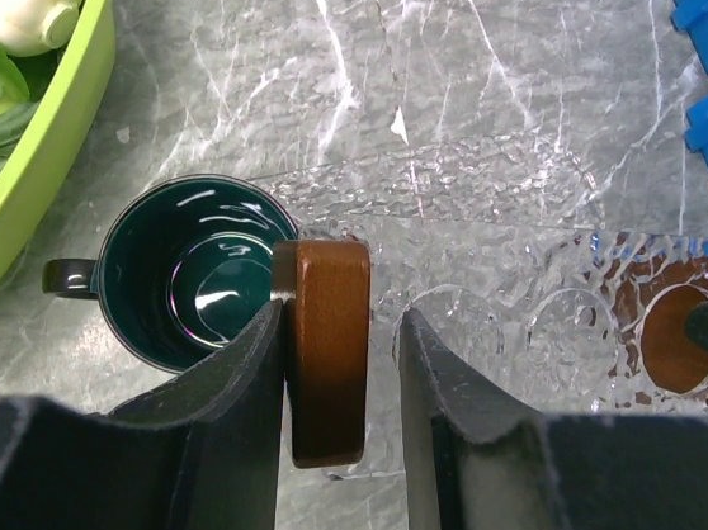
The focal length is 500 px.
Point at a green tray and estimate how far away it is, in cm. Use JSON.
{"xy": [9, 213], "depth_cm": 23.1}
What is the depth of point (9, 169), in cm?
22.0
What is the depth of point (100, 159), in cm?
30.6
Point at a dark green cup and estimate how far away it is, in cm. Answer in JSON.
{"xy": [178, 279], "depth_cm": 28.3}
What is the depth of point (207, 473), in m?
0.067
